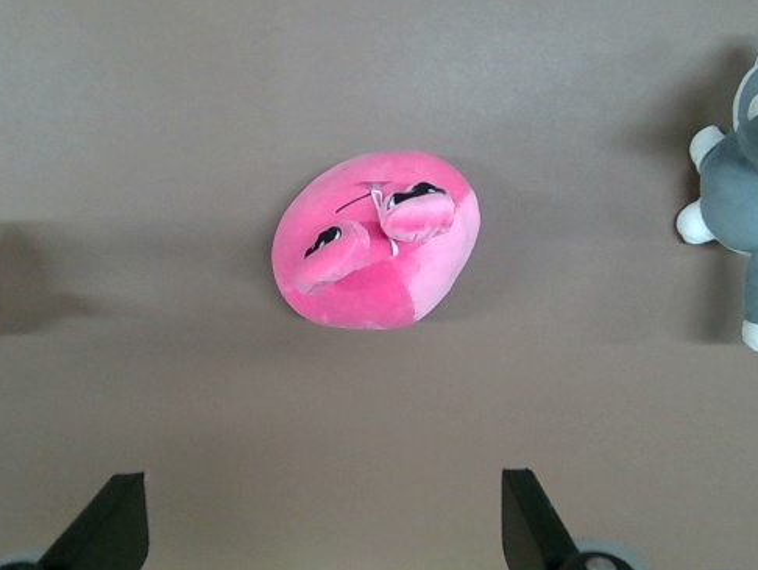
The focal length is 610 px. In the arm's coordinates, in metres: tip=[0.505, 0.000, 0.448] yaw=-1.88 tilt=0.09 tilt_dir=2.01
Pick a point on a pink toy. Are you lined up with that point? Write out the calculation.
Pink toy: pixel (375, 256)
Where the gripper would land: (374, 267)
Gap right in the picture ≈ 0.002 m
Gap up in the picture ≈ 0.011 m
Picture right, in the arm's axes = (cos(yaw), sin(yaw)) = (cos(-1.88), sin(-1.88)) = (-0.304, -0.953)
Picture up, in the arm's axes = (-sin(yaw), cos(yaw)) = (0.953, -0.304)
Move = gap right * picture right + gap up * picture up = 0.002 * (-0.304, -0.953) + 0.011 * (0.953, -0.304) = (0.010, -0.005) m
New position = tip + move = (0.505, 0.000) + (0.010, -0.005) = (0.515, -0.005) m
Length of the move = sqrt(0.010^2 + (-0.005)^2) = 0.011 m
Lined up (within 0.02 m)? 0.011 < 0.02, so yes
